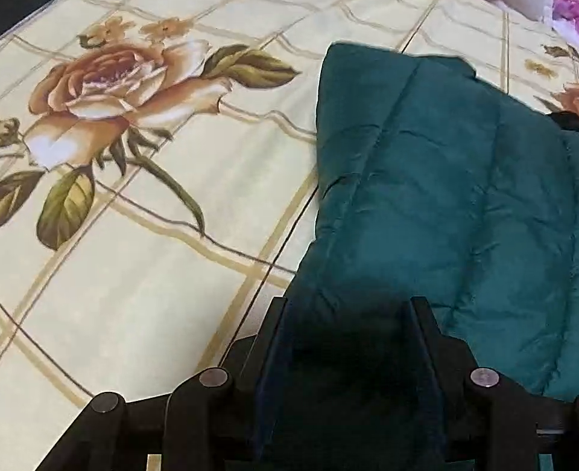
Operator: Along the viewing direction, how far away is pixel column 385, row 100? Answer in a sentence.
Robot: As far as I can tell, pixel column 385, row 100 is 165 millimeters from the camera.
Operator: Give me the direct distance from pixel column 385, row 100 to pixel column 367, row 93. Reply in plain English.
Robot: Straight-line distance, pixel column 385, row 100 to pixel column 367, row 93: 10 millimeters.
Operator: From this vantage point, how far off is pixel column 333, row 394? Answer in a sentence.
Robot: Looking through the camera, pixel column 333, row 394 is about 120 millimeters away.
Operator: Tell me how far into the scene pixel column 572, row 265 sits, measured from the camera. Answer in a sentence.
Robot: The z-distance from the camera to pixel column 572, row 265 is 128 millimeters.
